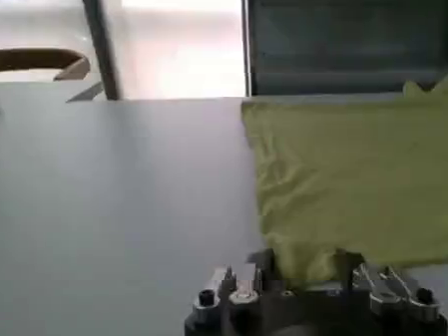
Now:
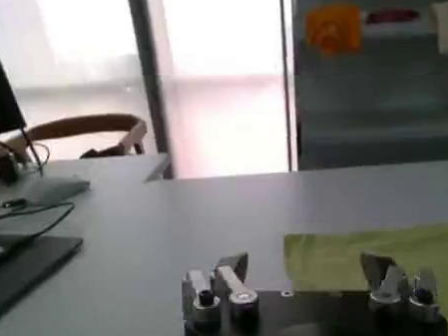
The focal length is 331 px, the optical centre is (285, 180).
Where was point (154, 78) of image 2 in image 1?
[98, 11]
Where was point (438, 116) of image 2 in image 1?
[399, 62]
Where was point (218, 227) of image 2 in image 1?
[138, 139]
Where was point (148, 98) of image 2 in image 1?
[91, 32]
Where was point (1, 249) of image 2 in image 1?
out of view
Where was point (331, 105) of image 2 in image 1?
[292, 47]
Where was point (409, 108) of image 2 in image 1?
[372, 54]
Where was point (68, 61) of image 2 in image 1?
out of view
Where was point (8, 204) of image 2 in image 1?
out of view
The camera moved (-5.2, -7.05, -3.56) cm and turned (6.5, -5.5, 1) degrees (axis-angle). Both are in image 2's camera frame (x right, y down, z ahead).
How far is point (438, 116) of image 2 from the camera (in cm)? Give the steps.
In image 1: (399, 62)
Lens distortion: small
Corrected for the turn = (399, 62) rotated by (-6.5, 5.5, -1) degrees = (429, 97)
Parallax in y = 97 - 116 = -19 px
Pixels from centre = 97 - 180 = -83 px
Depth = (focal length · move down - pixels from centre · move ahead) / parallax = (331 · (-7.05) - (-83) · (-3.56)) / (-19) = (-2333.55 - 295.48) / (-19) = -2629.03 / (-19) = 138.4 cm
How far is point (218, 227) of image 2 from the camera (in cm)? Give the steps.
In image 1: (138, 139)
Lens distortion: small
Corrected for the turn = (138, 139) rotated by (-6.5, 5.5, -1) degrees = (175, 180)
Parallax in y = 180 - 227 = -47 px
Pixels from centre = 180 - 180 = 0 px
Depth = (focal length · move down - pixels from centre · move ahead) / parallax = (331 · (-7.05) - 0 · (-3.56)) / (-47) = (-2333.55 - 0) / (-47) = -2333.55 / (-47) = 49.7 cm
